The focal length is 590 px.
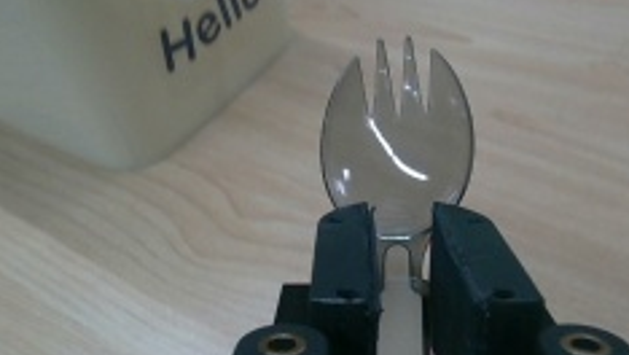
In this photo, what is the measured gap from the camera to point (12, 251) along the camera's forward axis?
0.876 ft

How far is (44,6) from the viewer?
0.749ft

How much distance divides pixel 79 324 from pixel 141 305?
0.082 feet

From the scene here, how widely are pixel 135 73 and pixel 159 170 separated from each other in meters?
0.050

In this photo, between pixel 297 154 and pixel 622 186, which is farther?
pixel 297 154

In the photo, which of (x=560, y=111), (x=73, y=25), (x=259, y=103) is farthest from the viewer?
(x=259, y=103)

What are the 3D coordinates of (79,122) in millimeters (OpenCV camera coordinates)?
(-108, -25, 279)

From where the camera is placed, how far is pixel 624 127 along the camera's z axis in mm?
262

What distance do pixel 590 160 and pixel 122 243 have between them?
8.21 inches

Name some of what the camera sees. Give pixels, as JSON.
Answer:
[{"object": "clear plastic spork", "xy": [399, 141]}]

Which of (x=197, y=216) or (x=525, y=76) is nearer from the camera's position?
(x=197, y=216)

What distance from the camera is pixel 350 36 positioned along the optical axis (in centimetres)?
35.0

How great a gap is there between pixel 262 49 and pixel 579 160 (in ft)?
0.570

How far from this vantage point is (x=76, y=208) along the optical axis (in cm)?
28.0

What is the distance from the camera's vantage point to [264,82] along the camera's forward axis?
32.9 cm

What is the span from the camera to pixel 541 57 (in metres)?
0.308

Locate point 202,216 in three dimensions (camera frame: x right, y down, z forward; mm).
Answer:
(-49, 18, 264)

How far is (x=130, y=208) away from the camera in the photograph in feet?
0.899
